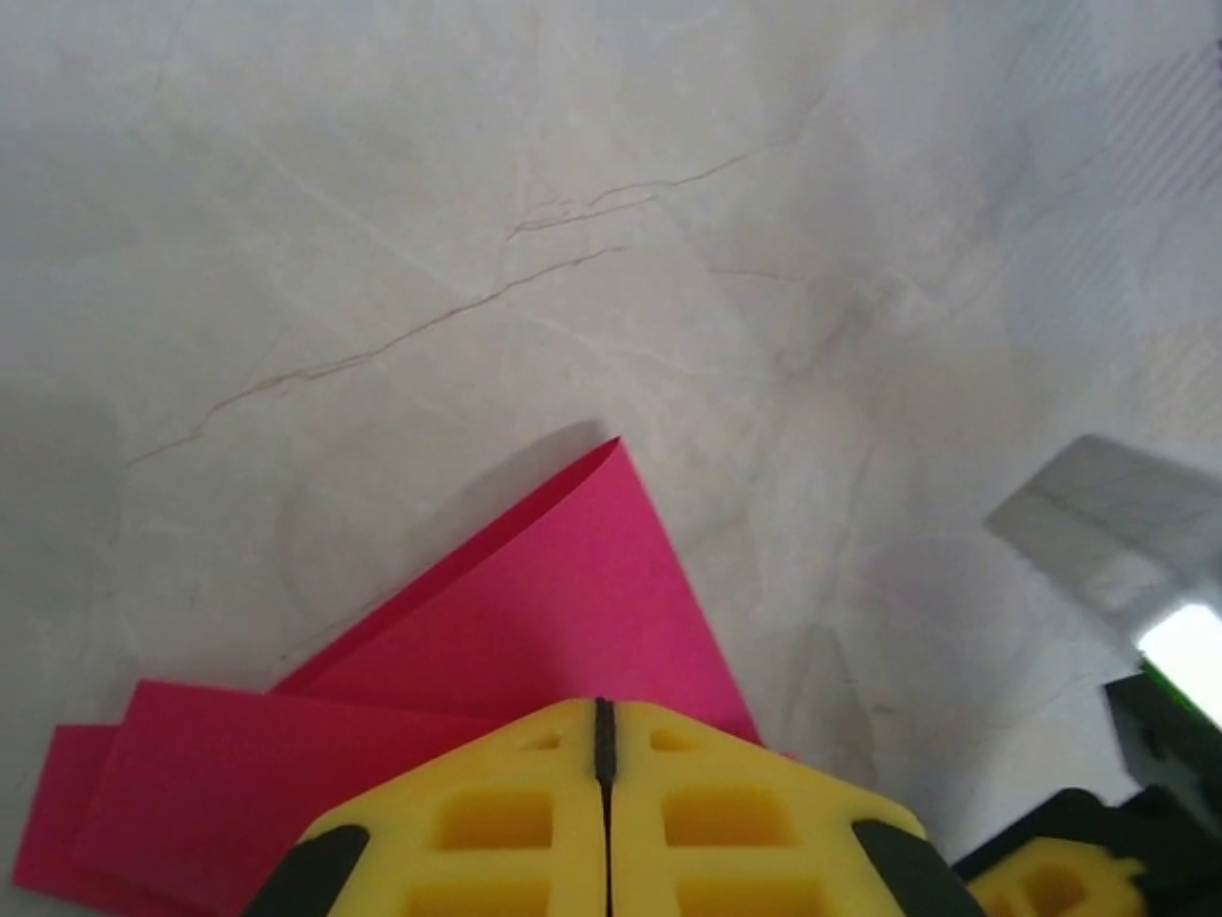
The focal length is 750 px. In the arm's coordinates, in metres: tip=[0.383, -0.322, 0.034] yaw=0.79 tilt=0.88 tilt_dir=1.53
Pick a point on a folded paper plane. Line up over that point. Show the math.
Folded paper plane: pixel (526, 631)
Where the gripper would land: (542, 725)
Gap right in the picture ~ -0.006 m
Gap up in the picture ~ 0.013 m
Picture right, in the arm's axes = (cos(yaw), sin(yaw)) = (cos(0.79), sin(0.79)) = (0.704, 0.710)
Picture up, in the arm's axes = (-sin(yaw), cos(yaw)) = (-0.710, 0.704)
Move = gap right * picture right + gap up * picture up = -0.006 * (0.704, 0.710) + 0.013 * (-0.710, 0.704) = (-0.013, 0.005) m
Target = tip + move = (0.383, -0.322) + (-0.013, 0.005) = (0.370, -0.317) m
Distance to move = sqrt((-0.013)**2 + 0.005**2) = 0.014 m
Lined up before the move (within 0.02 m)? 0.014 < 0.02, so yes
